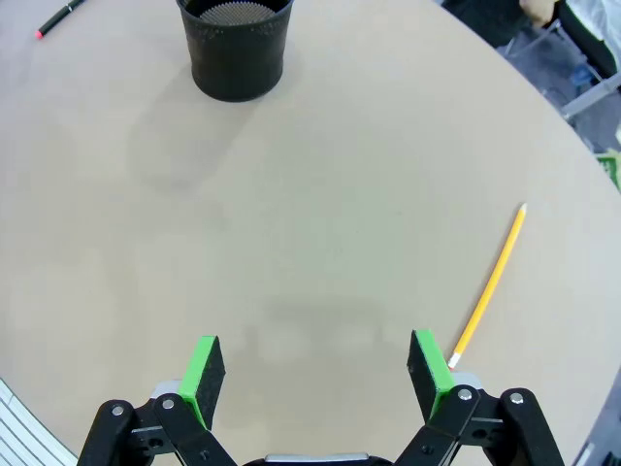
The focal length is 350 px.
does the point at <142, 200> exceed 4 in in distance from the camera Yes
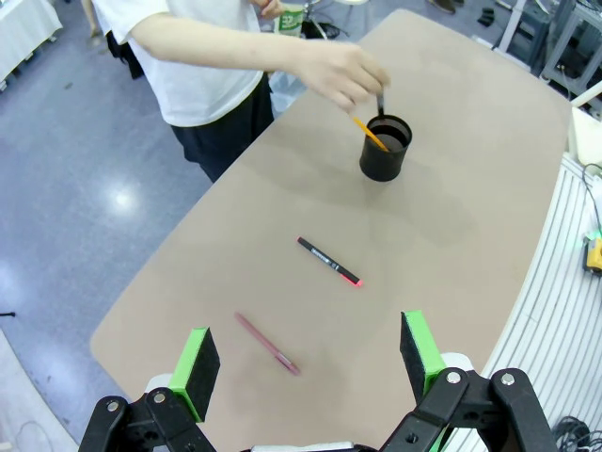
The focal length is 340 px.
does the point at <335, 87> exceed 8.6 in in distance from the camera Yes
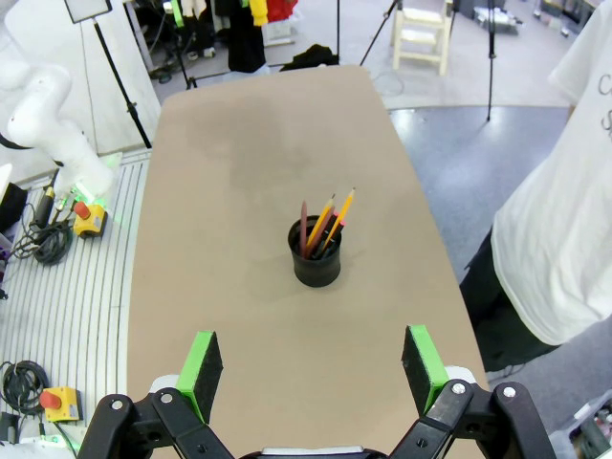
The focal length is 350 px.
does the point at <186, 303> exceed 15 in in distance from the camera Yes
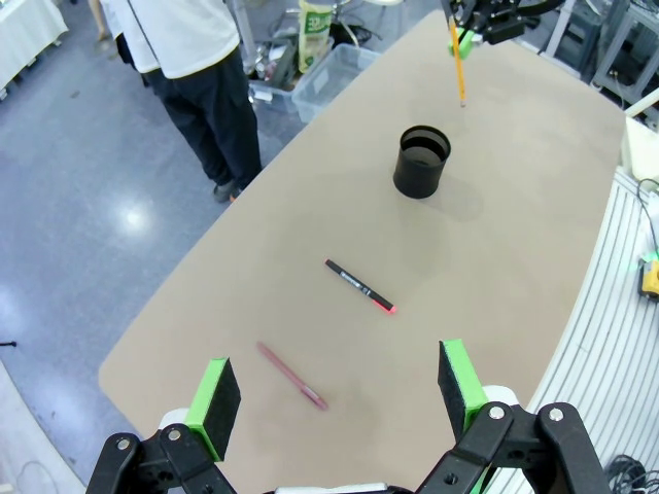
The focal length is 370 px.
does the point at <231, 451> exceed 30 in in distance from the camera No
